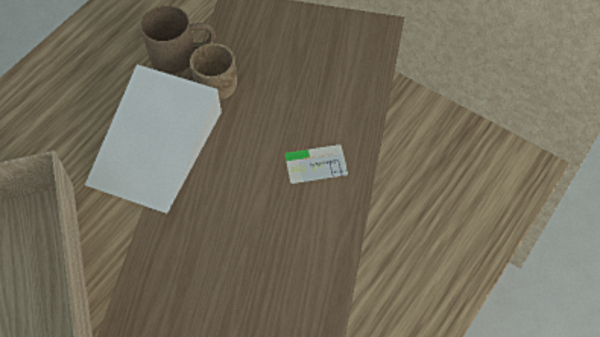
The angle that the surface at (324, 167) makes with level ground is 0 degrees.
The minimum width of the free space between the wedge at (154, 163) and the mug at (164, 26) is 1.5 inches.
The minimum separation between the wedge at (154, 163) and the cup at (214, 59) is 0.5 inches.
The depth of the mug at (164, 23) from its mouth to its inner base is 2.8 inches.
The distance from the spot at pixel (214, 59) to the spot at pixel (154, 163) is 8.1 inches.
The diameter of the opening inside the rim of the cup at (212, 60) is 2.4 inches.
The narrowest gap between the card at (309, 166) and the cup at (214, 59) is 5.5 inches.
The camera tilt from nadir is 32 degrees.
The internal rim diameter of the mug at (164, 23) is 2.8 inches.
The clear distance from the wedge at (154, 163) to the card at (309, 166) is 4.8 inches.
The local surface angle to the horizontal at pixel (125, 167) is 17 degrees.
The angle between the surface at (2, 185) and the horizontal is 90 degrees.
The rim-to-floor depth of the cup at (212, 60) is 2.2 inches.
